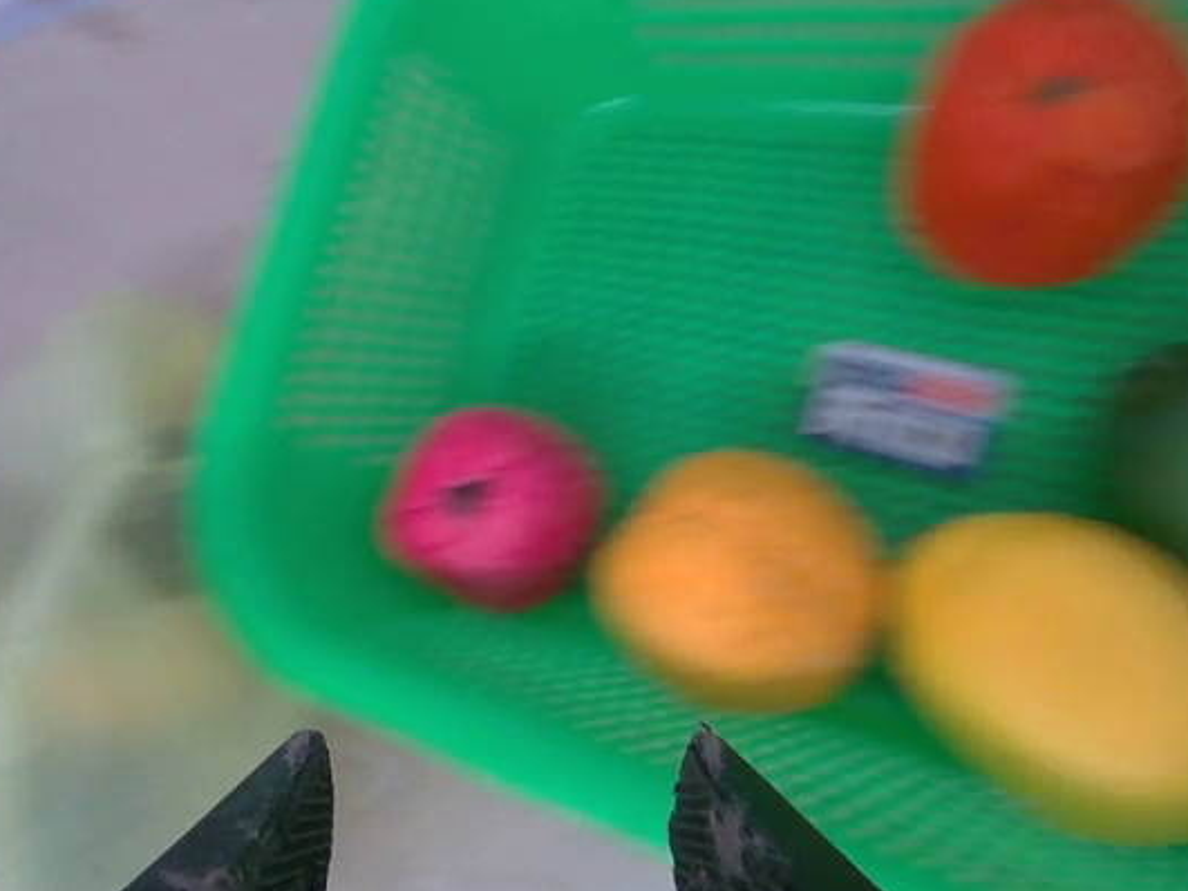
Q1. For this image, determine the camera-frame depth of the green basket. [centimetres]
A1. ~32.3 cm.

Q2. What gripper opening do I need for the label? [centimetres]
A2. ~3.4 cm.

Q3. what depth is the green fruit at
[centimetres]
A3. ~19.9 cm.

